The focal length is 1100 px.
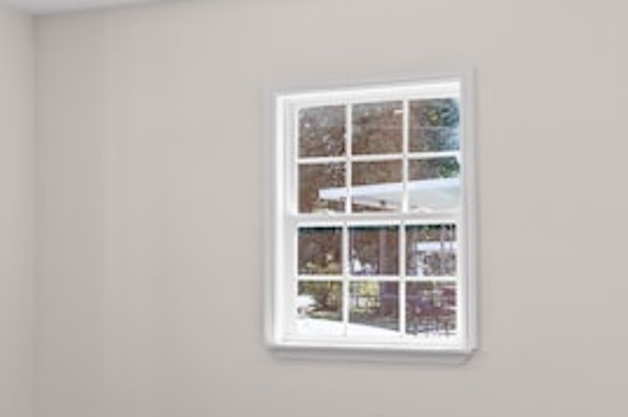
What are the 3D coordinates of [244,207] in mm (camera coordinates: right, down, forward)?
(-357, -5, 5651)

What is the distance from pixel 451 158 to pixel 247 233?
108 centimetres

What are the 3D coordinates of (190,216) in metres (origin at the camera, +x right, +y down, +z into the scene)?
(-0.65, 0.04, 5.77)

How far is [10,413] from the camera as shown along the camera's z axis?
19.2 ft

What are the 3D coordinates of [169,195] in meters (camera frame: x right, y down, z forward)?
(-0.77, -0.07, 5.83)

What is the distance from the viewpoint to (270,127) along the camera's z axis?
221 inches

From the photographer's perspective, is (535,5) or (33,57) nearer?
(535,5)

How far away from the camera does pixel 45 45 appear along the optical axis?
6136mm

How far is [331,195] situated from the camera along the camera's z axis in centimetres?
563

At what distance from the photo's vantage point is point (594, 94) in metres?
5.05

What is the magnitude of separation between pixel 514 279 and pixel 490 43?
1089mm

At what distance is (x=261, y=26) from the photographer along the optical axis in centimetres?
567

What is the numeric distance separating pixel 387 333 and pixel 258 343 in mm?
656

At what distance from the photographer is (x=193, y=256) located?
5.76 m

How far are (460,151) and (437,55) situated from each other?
465 millimetres

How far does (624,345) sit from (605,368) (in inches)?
5.1

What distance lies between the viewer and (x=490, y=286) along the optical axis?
517 cm

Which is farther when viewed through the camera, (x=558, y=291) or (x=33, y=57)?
(x=33, y=57)

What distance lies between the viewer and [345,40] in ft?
18.1

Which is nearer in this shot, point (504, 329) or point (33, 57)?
point (504, 329)

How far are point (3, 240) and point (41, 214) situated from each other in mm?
325
